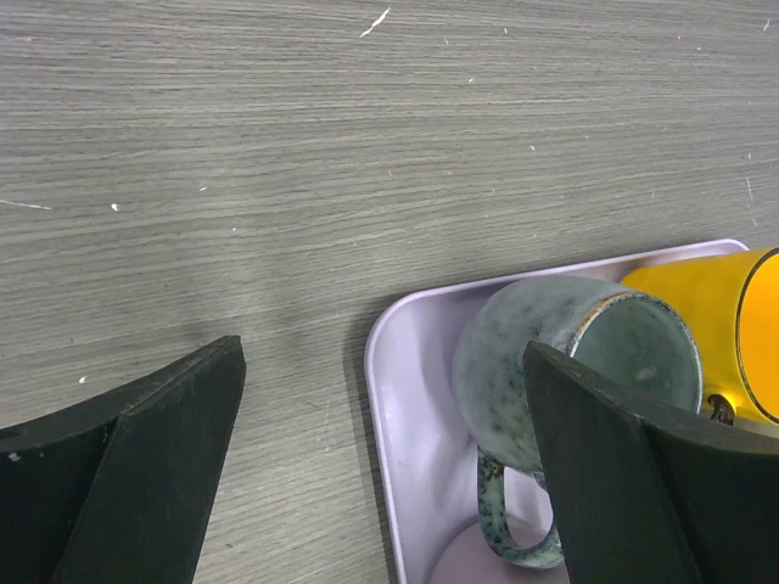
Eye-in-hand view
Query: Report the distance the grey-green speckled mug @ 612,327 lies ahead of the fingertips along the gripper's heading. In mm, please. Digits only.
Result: 49
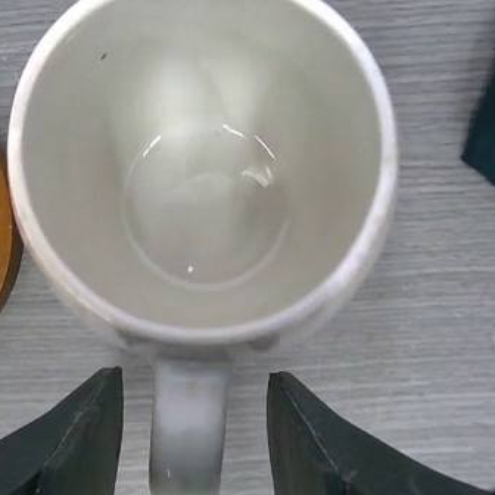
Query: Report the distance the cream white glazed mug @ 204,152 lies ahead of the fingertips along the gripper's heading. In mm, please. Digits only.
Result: 74
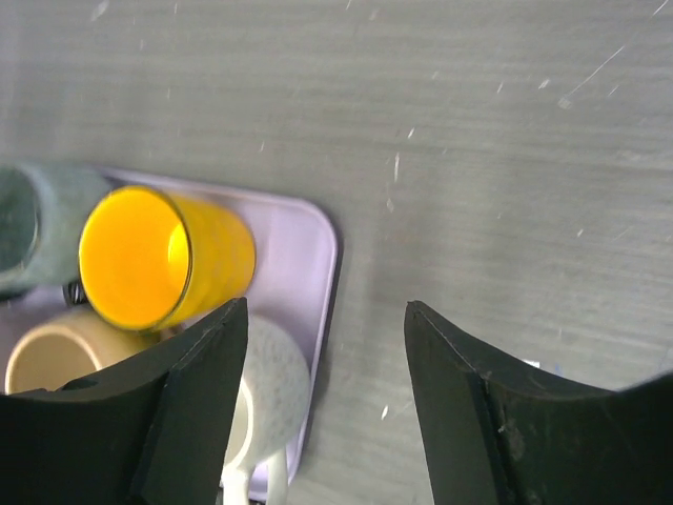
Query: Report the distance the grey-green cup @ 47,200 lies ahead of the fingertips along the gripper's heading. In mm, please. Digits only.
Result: 124
